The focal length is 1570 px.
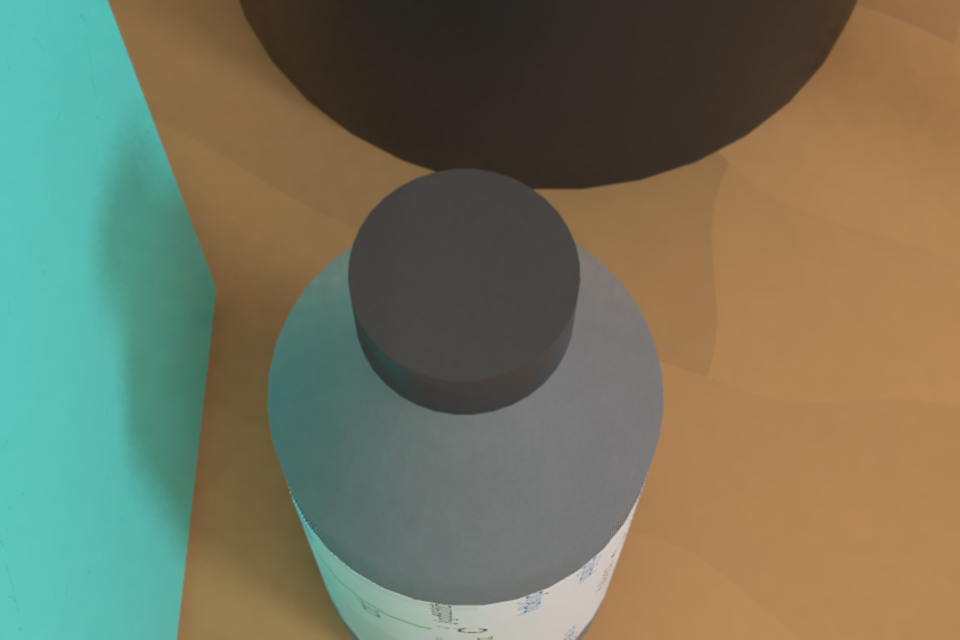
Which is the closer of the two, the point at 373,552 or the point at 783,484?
the point at 373,552

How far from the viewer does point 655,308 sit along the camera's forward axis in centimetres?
35.8

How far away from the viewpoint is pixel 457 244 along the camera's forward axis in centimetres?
20.3

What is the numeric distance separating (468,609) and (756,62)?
149mm

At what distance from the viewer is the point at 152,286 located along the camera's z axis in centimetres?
29.1

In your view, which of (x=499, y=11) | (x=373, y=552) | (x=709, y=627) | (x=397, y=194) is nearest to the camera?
(x=397, y=194)

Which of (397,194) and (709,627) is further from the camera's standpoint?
(709,627)

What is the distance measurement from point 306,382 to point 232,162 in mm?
152

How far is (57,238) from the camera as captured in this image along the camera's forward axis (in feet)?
0.747

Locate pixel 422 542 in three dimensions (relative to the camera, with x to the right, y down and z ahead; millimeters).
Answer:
(-8, 32, 227)

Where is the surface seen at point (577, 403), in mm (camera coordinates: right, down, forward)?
(14, 12, 221)

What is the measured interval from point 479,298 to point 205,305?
0.156 m

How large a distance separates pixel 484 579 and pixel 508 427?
1.12 inches

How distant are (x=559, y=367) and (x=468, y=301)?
0.072 feet

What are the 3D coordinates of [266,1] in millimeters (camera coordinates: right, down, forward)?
(-48, -71, 350)

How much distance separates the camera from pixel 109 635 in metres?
0.268

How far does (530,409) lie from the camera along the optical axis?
21.5 cm

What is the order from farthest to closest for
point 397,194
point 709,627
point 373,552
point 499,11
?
point 709,627 > point 499,11 > point 373,552 > point 397,194

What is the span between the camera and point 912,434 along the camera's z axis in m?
0.347

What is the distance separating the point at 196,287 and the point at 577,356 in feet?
0.447

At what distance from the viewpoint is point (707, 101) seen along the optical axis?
344mm

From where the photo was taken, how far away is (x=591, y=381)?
0.732 feet

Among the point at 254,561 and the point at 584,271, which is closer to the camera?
the point at 584,271
